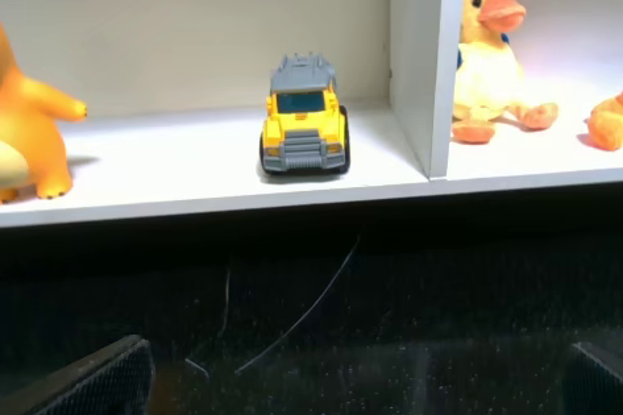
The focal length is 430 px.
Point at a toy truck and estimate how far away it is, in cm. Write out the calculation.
Pixel: (306, 124)
Edges: (302, 57), (305, 172)
Apparent span = √((305 - 302)² + (172 - 57)²) = 115 px
Real span ≈ 8.2 cm
Depth = focal length · real span / apparent span = 430 · 8.2 / 115 = 30.7 cm
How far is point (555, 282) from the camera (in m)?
0.349
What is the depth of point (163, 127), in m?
0.420
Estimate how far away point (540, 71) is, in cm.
41.0
